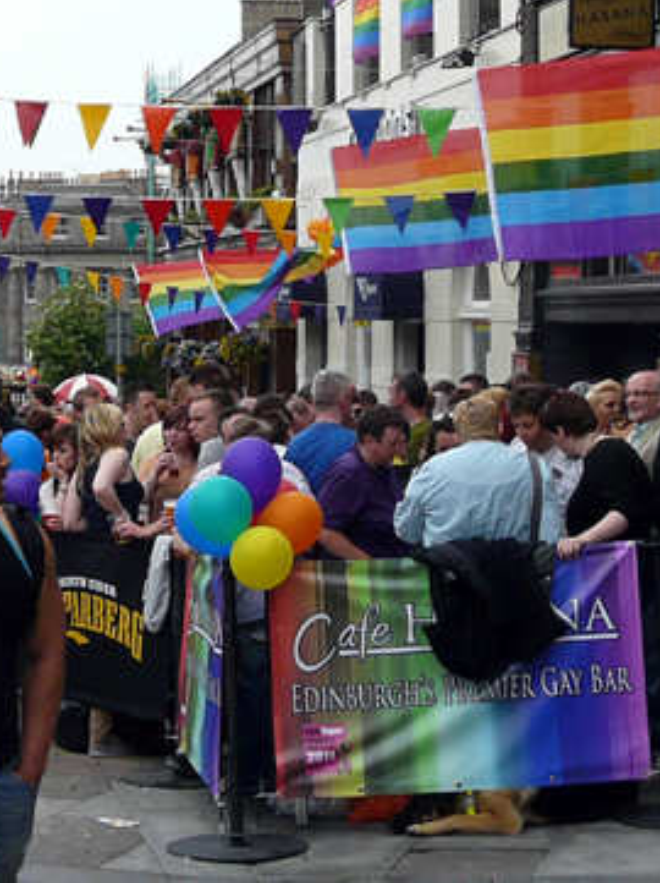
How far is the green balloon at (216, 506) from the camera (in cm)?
719.9
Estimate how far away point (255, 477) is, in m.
7.453
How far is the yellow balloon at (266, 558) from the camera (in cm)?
718.8
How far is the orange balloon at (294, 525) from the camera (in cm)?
738.3
